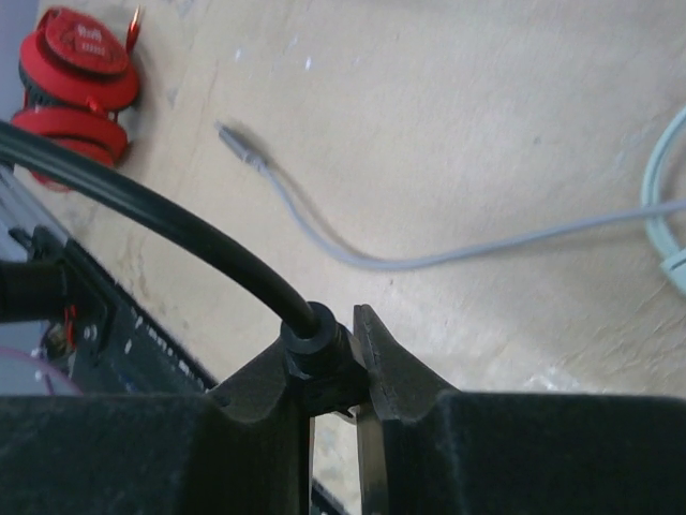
Work out how much farther the spot at (x=266, y=53) lies from the camera than the spot at (x=646, y=333) does. (Unit: cm) 13.4 centimetres
Work out how much farther the spot at (x=54, y=306) lies from the camera than the spot at (x=459, y=221) does. (Unit: cm) 23.3 centimetres
Work out how much farther the spot at (x=428, y=261) lies from the camera than the spot at (x=564, y=237) does. (Unit: cm) 3.8 centimetres
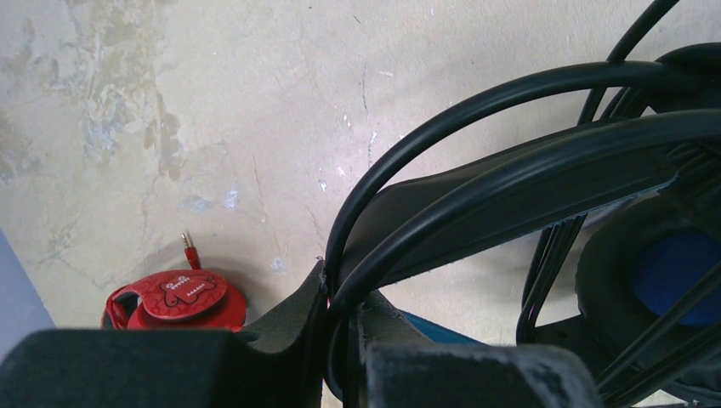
Work out how much farther the spot at (x=235, y=274) lies from the camera than the spot at (x=550, y=105) does. (Unit: cm) 10.9 centimetres
Work out how much farther the spot at (x=72, y=200) lies from the camera than the spot at (x=309, y=200) does. (Unit: cm) 8.8 centimetres
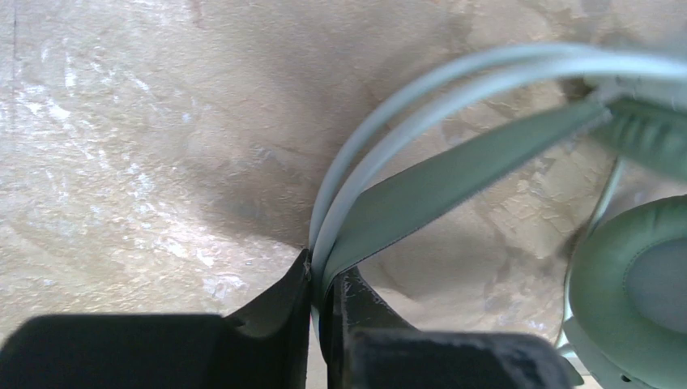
Work out how much farther the spot at (x=594, y=290) lies from the camera than the spot at (x=651, y=109) does. (Unit: cm) 3.7 centimetres
